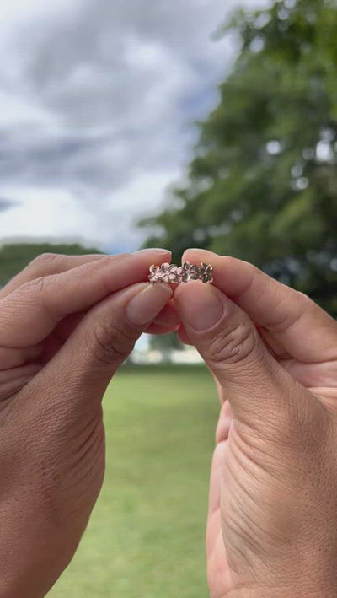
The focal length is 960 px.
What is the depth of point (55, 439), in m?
0.308
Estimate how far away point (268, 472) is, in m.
0.298
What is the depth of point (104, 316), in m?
0.301
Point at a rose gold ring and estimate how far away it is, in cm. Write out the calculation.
Pixel: (180, 273)
Opposite edges: (149, 275), (212, 272)
Size in pixels = √((212 - 149)² + (275 - 272)²) = 63 px
Real size ≈ 2.0 cm
Distance from the camera = focal length × real size / size in pixels = 960 × 2.0 / 63 = 30.5 cm
